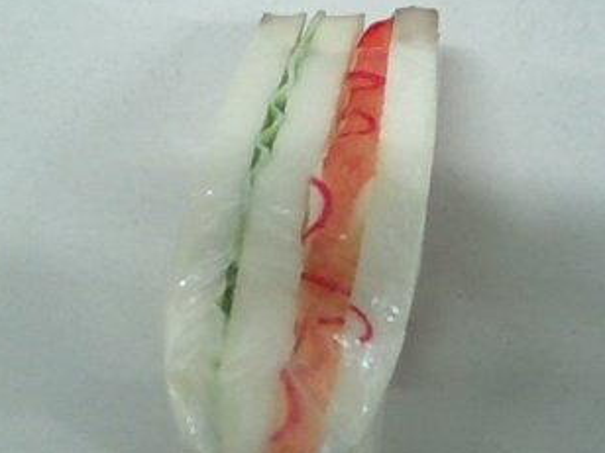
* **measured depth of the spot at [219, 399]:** 132 millimeters
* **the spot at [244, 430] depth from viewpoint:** 128 millimeters
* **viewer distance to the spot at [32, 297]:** 255 millimeters
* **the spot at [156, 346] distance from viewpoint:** 254 millimeters
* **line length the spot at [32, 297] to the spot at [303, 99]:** 136 millimeters
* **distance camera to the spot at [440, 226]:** 234 millimeters
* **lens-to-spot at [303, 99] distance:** 166 millimeters
